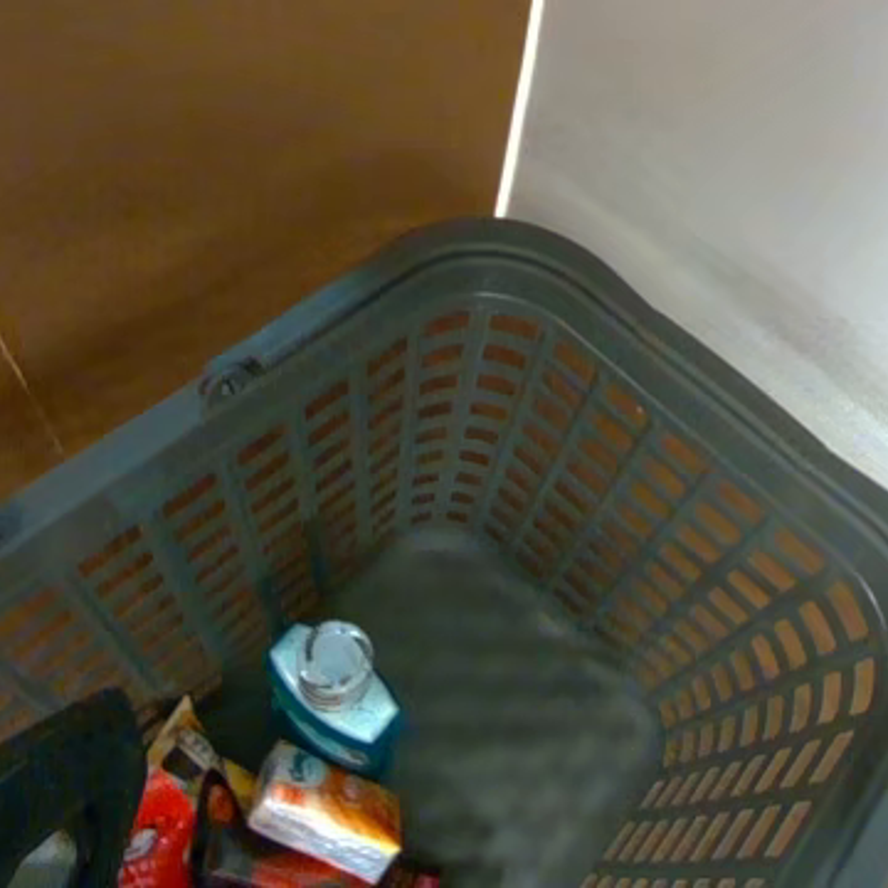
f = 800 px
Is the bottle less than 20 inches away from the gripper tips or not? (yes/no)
yes
